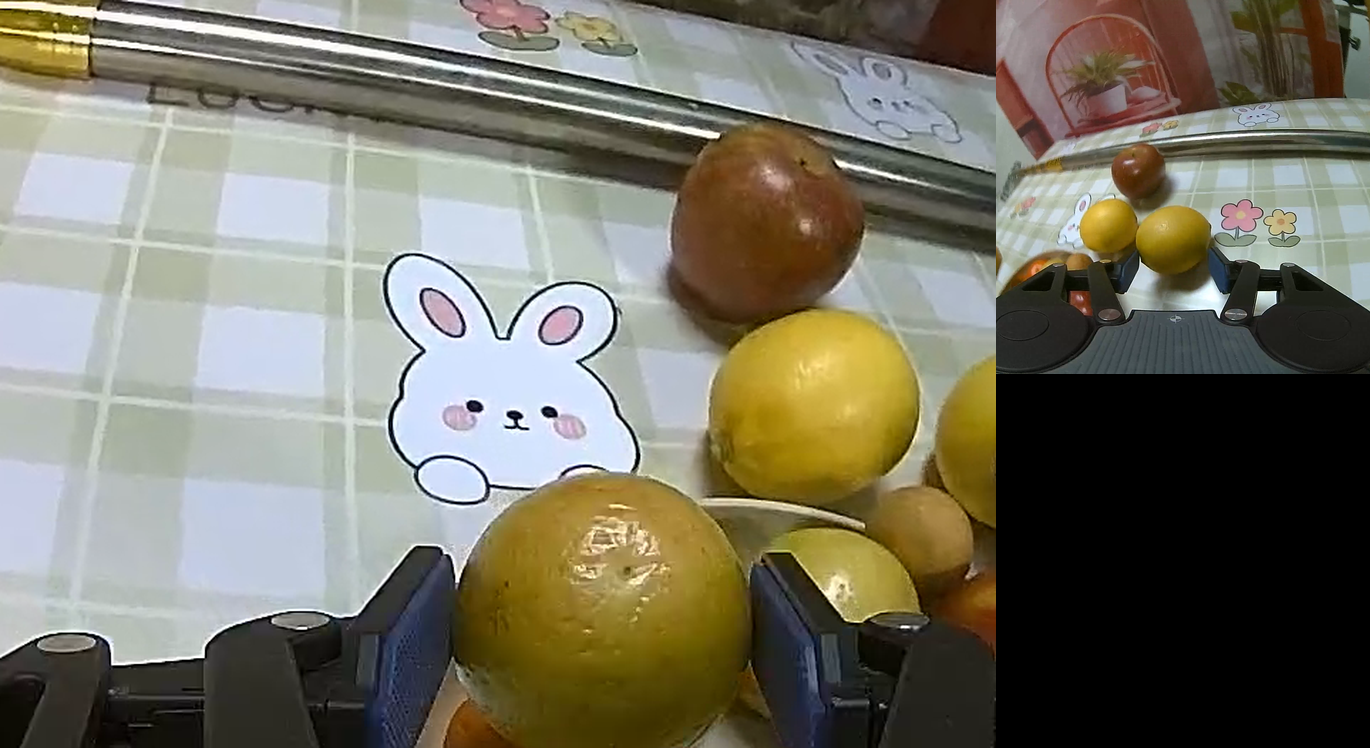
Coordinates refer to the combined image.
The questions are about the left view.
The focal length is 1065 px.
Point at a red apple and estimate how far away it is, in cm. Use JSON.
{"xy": [766, 223], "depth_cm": 32.1}
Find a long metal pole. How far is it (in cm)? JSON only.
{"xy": [474, 78], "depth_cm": 36.8}
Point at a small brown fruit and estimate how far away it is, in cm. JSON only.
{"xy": [919, 536], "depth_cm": 24.3}
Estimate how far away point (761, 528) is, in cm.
25.4
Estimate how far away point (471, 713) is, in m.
0.19
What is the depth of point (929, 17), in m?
0.79
